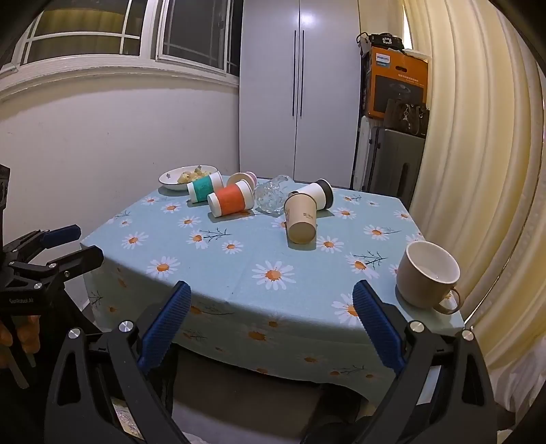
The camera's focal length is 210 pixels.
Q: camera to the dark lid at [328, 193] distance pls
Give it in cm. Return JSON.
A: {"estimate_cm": 47.0}
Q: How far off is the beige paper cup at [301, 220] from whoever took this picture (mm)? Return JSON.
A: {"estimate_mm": 361}
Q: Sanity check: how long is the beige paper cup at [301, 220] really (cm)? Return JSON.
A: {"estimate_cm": 10.2}
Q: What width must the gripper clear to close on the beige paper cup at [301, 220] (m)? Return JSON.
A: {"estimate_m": 0.055}
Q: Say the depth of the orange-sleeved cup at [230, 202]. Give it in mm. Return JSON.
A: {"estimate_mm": 453}
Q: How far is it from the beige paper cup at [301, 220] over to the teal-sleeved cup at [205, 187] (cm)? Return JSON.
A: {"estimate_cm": 28.0}
